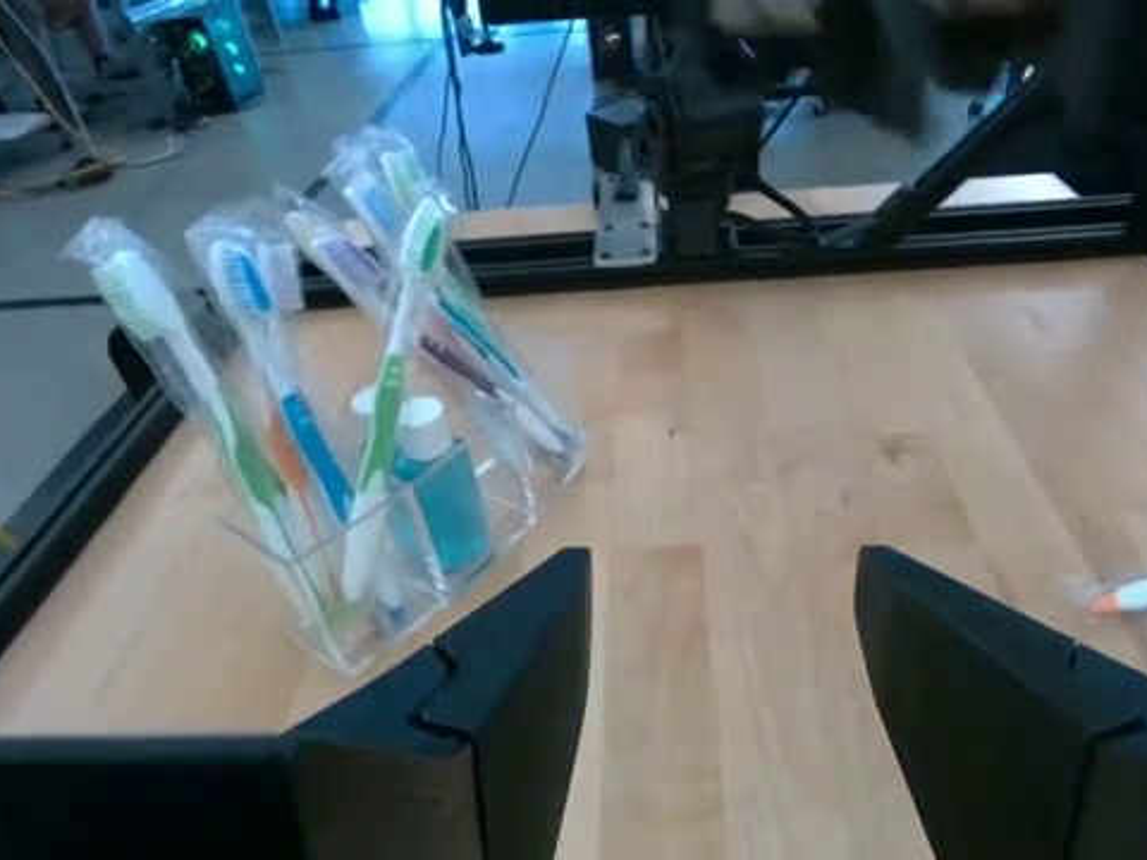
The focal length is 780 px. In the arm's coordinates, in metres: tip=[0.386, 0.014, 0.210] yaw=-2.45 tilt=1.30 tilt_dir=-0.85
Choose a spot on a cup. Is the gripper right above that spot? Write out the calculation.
Cup: pixel (373, 521)
Spot straight below the gripper: below the image
Error right in the image ≈ -0.142 m
Error up in the image ≈ 0.172 m
Image right, in the arm's axes = (cos(yaw), sin(yaw)) = (cos(-2.45), sin(-2.45)) = (-0.770, -0.638)
Image up, in the arm's axes = (-sin(yaw), cos(yaw)) = (0.638, -0.770)
Move = error right × image right + error up × image up = -0.142 × (-0.770, -0.638) + 0.172 × (0.638, -0.770) = (0.219, -0.042) m
New position = tip + move = (0.386, 0.014) + (0.219, -0.042) = (0.605, -0.028) m
Distance to move = √(0.219² + (-0.042)²) = 0.223 m
Lined up (within 0.02 m)? 0.223 ≥ 0.02, so no
